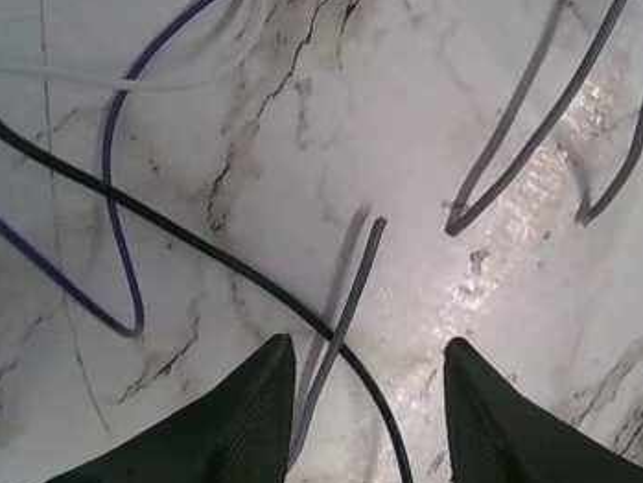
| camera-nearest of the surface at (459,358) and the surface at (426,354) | the surface at (459,358) |
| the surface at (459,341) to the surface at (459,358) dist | 1.5 centimetres |
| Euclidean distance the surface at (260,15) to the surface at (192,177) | 3.9 centimetres |
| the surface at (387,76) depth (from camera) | 16.7 centimetres |
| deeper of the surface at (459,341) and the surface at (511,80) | the surface at (511,80) |
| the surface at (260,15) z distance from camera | 15.3 centimetres |
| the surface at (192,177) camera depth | 16.7 centimetres |
